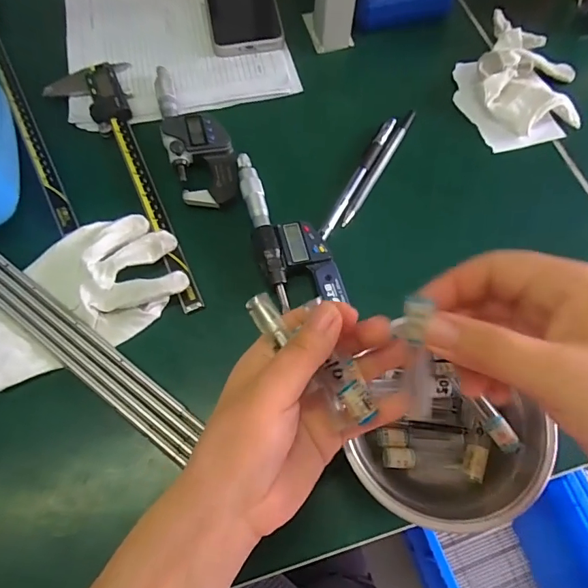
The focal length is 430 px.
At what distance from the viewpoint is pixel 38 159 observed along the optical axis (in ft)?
1.282

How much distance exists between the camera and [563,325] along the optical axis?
0.175 metres

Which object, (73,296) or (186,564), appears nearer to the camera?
(186,564)

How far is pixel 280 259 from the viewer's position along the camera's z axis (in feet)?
1.119

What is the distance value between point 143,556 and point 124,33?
0.484 m

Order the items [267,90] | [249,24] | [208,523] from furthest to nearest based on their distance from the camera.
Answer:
1. [249,24]
2. [267,90]
3. [208,523]

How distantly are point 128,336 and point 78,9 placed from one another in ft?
1.198

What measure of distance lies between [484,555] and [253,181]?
787mm

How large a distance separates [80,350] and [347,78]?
0.364 metres

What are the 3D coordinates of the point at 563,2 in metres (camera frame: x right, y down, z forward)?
(0.293, -0.316, 0.501)

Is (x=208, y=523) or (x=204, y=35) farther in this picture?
(x=204, y=35)

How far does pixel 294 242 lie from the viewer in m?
0.346

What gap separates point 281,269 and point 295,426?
0.164 m

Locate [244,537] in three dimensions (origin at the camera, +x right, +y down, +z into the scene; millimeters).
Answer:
(-23, 112, 191)

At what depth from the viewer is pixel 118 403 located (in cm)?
30.3

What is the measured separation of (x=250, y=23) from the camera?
0.709m

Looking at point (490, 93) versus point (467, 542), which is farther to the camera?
point (467, 542)

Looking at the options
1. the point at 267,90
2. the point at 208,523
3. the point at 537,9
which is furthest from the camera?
the point at 537,9

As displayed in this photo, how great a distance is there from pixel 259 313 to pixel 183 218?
0.185 meters

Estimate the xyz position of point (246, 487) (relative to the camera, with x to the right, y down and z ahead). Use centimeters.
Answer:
(-2.0, 8.4, 18.2)

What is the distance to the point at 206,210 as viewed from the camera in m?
0.377

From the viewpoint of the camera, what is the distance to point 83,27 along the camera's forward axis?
0.458m

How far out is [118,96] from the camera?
0.408 meters
